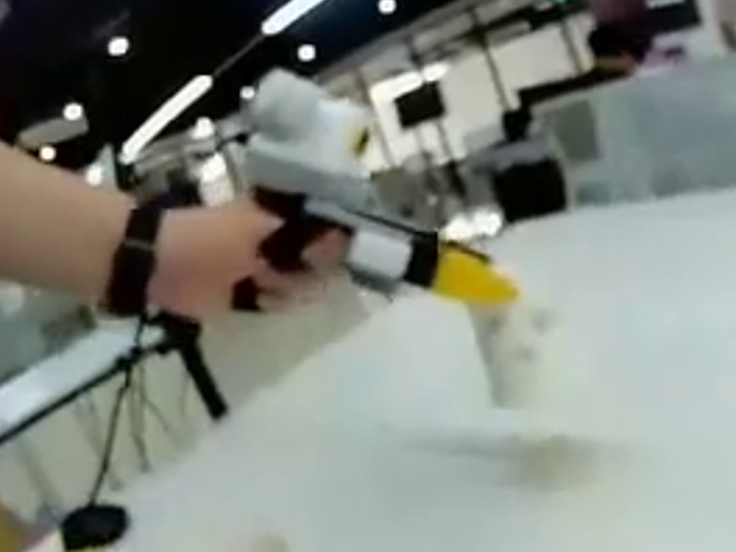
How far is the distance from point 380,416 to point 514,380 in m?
0.279

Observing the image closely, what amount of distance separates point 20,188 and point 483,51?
5.353 m

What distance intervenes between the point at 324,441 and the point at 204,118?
5.531m

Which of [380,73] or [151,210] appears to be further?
[380,73]

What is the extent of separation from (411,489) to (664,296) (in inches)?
15.03

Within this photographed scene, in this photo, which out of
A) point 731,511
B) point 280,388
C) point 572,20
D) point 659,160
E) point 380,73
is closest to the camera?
point 731,511

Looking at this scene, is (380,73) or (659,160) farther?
(380,73)

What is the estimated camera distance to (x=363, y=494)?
47.0cm

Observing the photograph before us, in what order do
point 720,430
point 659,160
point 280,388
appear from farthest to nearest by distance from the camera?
point 659,160
point 280,388
point 720,430

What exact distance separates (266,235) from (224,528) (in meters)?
0.300

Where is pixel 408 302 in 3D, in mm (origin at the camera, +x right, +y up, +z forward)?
(70, -46, 1019)

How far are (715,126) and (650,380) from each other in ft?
2.616

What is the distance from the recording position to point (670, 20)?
102.26 inches

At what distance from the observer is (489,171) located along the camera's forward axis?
15.822 feet

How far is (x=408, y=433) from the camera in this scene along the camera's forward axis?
0.553 m

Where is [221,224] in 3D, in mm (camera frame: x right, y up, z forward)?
(-87, 31, 345)

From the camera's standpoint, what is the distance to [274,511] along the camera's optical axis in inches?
19.50

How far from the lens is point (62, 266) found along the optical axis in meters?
0.331

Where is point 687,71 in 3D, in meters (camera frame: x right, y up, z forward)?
(0.631, 0.426, 1.020)

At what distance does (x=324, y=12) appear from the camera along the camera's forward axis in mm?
5372

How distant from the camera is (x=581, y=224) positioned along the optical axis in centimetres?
111.5

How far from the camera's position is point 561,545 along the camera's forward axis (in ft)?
1.058

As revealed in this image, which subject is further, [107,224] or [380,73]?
[380,73]
